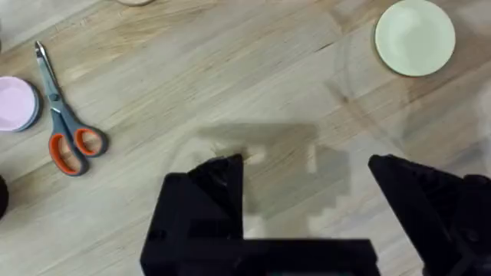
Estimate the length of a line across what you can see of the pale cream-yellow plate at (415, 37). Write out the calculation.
True size ≈ 11.5 cm
Opposite edges: (374, 38), (455, 38)
Apparent size = 455 - 374 = 81 px
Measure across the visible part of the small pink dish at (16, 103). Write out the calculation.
True size ≈ 7.6 cm
Opposite edges: (21, 78), (21, 130)
Apparent size = 130 - 78 = 52 px
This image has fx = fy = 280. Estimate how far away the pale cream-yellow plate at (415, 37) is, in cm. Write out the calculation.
Depth = focal length × true size / apparent size = 280 × 11.5 / 81 = 39.8 cm
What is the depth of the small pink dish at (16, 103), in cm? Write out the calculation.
Depth = focal length × true size / apparent size = 280 × 7.6 / 52 = 40.9 cm
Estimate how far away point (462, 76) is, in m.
0.410
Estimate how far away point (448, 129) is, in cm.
40.6
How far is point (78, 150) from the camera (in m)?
0.403
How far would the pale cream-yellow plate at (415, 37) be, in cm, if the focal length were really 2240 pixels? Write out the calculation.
Depth = focal length × true size / apparent size = 2240 × 11.5 / 81 = 318.0 cm
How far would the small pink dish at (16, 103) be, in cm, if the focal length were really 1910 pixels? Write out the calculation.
Depth = focal length × true size / apparent size = 1910 × 7.6 / 52 = 279.2 cm
